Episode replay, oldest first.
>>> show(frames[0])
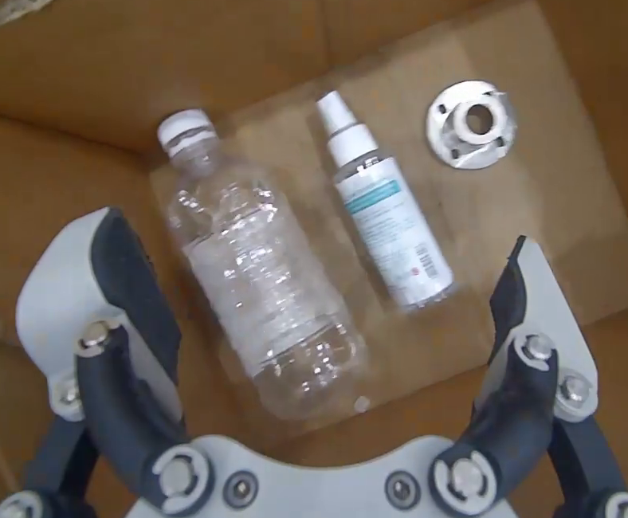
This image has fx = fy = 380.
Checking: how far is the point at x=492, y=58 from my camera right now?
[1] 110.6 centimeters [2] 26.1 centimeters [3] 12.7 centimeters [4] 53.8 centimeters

[2] 26.1 centimeters

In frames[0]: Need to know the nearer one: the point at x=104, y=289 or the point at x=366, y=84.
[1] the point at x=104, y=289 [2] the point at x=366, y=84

[1] the point at x=104, y=289

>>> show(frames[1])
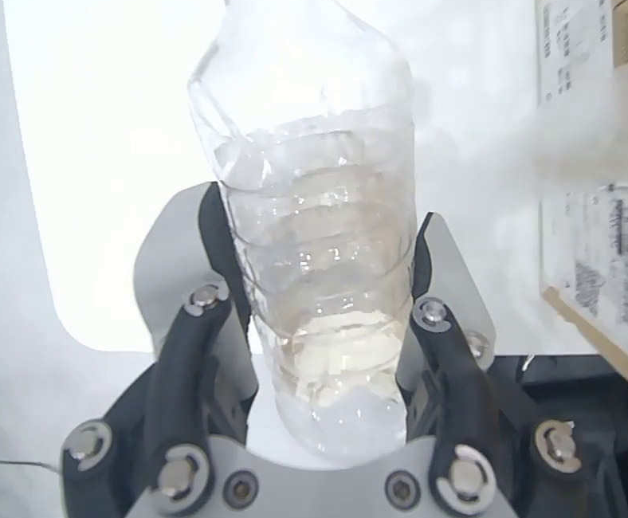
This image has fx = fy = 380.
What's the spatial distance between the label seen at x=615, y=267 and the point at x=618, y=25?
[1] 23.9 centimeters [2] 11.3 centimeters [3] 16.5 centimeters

[2] 11.3 centimeters

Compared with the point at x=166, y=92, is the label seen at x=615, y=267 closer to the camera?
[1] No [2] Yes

[2] Yes

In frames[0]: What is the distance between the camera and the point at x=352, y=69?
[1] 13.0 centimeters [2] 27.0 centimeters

[2] 27.0 centimeters

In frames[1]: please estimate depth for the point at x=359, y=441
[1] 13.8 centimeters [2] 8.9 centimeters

[1] 13.8 centimeters

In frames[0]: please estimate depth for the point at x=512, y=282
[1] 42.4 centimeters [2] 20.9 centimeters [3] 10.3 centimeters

[3] 10.3 centimeters

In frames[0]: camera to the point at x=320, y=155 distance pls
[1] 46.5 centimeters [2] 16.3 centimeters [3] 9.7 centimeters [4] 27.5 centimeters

[4] 27.5 centimeters

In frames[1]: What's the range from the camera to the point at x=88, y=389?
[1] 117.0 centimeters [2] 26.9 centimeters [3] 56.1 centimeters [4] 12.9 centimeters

[1] 117.0 centimeters

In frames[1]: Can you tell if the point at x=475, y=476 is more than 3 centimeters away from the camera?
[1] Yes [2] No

[1] Yes

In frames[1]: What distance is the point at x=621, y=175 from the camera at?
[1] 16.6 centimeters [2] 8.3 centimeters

[1] 16.6 centimeters

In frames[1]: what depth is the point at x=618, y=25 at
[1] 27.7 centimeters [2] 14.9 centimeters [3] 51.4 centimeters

[2] 14.9 centimeters

